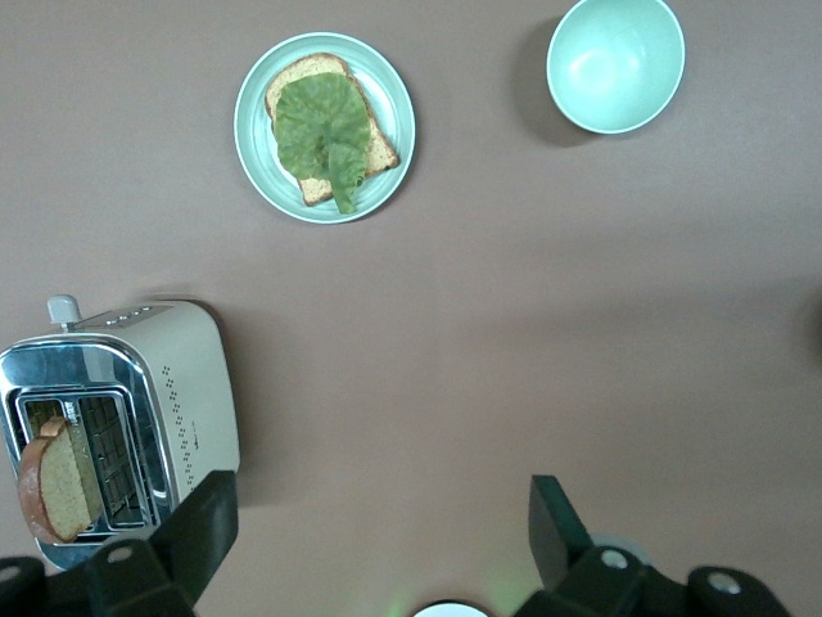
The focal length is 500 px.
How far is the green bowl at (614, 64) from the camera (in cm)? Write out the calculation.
Actual size: about 13.4 cm
Edge pixels: (546, 66), (683, 66)
Size in pixels = 683 - 546 = 137 px
Distance from the camera = focal length * actual size / size in pixels = 500 * 13.4 / 137 = 48.9 cm
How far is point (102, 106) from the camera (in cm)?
56.4
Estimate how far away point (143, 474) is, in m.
0.473
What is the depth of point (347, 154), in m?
0.530
